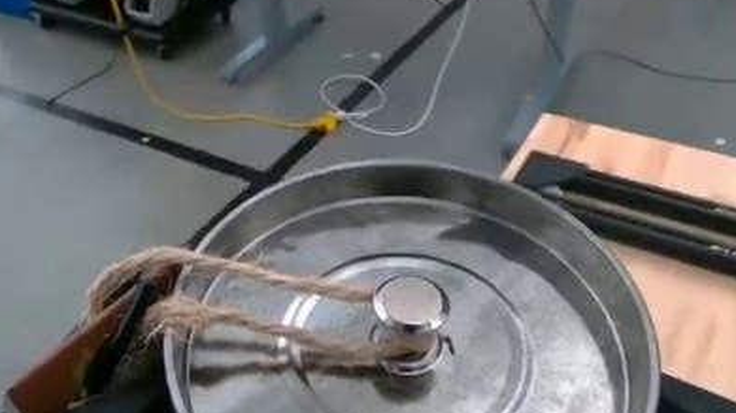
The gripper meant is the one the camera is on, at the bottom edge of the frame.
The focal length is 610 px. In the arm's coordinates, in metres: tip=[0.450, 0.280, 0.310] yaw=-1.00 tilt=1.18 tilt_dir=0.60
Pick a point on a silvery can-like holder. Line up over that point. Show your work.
Silvery can-like holder: pixel (401, 385)
Spot straight below the gripper: (406, 393)
Gap right in the image ≈ -0.001 m
Gap up in the image ≈ -0.008 m
Image right, in the arm's axes = (cos(yaw), sin(yaw)) = (cos(-1.00), sin(-1.00)) = (0.540, -0.841)
Image up, in the arm's axes = (-sin(yaw), cos(yaw)) = (0.841, 0.540)
Move = gap right × image right + gap up × image up = -0.001 × (0.540, -0.841) + (-0.008) × (0.841, 0.540) = (-0.007, -0.003) m
Goal = tip + move = (0.450, 0.280) + (-0.007, -0.003) = (0.443, 0.277) m
Distance to move = √((-0.007)² + (-0.003)²) = 0.008 m
Lined up to begin with (within 0.02 m)? 0.008 < 0.02, so yes
